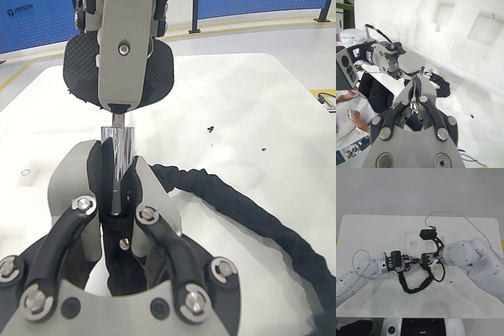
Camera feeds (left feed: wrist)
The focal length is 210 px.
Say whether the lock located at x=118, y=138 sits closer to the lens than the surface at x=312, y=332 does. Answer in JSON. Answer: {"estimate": true}
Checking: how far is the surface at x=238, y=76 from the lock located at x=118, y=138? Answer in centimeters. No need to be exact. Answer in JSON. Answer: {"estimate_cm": 42}
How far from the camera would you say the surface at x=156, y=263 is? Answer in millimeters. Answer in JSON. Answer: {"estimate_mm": 83}
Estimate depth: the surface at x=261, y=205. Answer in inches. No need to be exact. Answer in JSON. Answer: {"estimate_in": 9}
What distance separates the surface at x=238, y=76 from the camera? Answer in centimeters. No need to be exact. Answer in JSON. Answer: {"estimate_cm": 46}
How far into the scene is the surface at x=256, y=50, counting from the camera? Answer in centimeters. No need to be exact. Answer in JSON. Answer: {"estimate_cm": 214}
